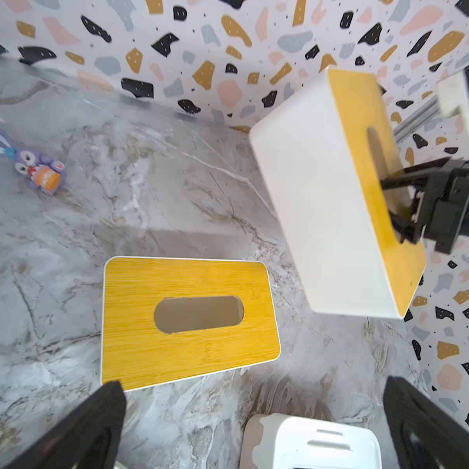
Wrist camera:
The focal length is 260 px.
Q1. You're trying to reach the purple bunny toy. Move left or right? Reply in plain English.
A1. Left for the purple bunny toy.

Q2. how far forward along the gripper's axis is the purple bunny toy relative to the finger tips
Reply in plain English.
A2. Something like 10.9in.

Q3. From the wrist camera's point of view, how high or low is the purple bunny toy relative to the gripper's aim? Reply in plain English.
A3. 0.6in up in the tool frame.

